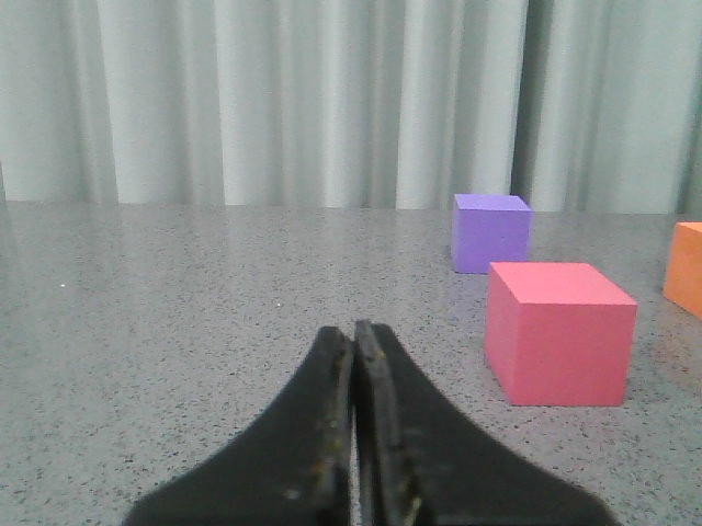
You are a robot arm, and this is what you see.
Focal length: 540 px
What distance is there between the surface at [56, 269] and the surface at [282, 484]? I need it in inches. Leave out the unit. 19.6
Range to the surface at [250, 343]? I need it in inches. Leave out the unit. 14.0
Which is at a greater distance from the camera, the surface at [282, 484] or the surface at [519, 125]? surface at [519, 125]
Estimate how far from the lens the surface at [56, 269] is. I need it in inches. Leave out the unit. 19.2
How far is the surface at [412, 163] located from the surface at [604, 380]? I need it in inches. Leave out the unit. 17.4
